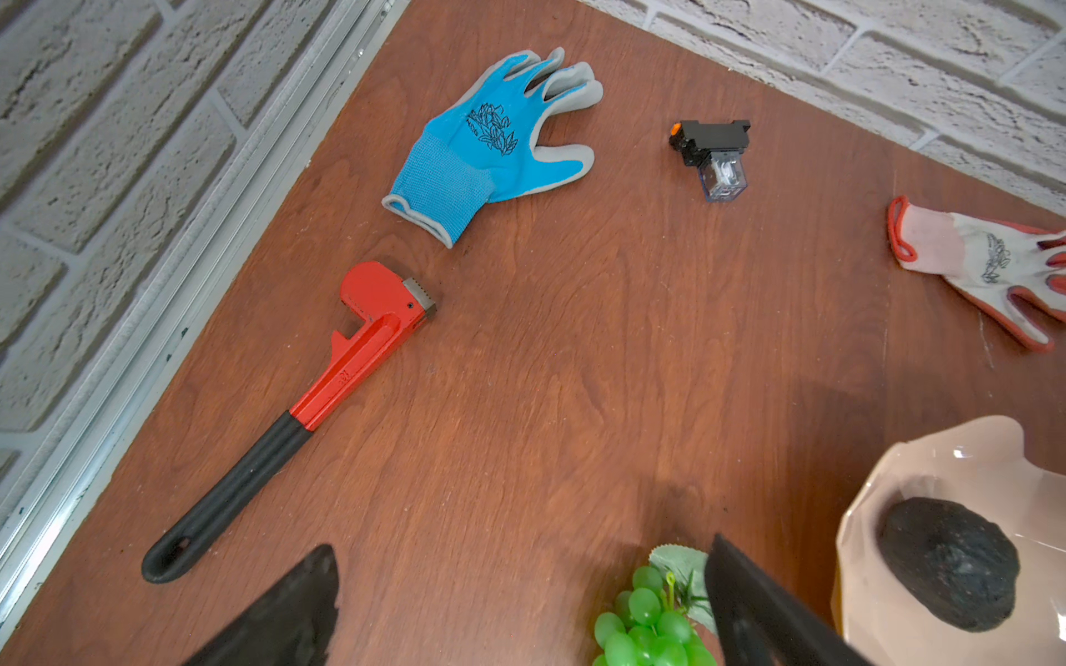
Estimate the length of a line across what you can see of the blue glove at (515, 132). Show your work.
Real span ~ 22.1 cm
Edges: (383, 204), (601, 86)
Apparent span = sqrt((601 - 383)**2 + (204 - 86)**2) = 248 px
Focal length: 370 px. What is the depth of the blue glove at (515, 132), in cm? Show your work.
Distance = focal length * real span / apparent span = 370 * 22.1 / 248 = 33.0 cm
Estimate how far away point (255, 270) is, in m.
0.28
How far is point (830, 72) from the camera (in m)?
0.39
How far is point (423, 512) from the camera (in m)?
0.25
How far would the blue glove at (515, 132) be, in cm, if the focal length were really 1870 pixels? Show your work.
Distance = focal length * real span / apparent span = 1870 * 22.1 / 248 = 166.6 cm
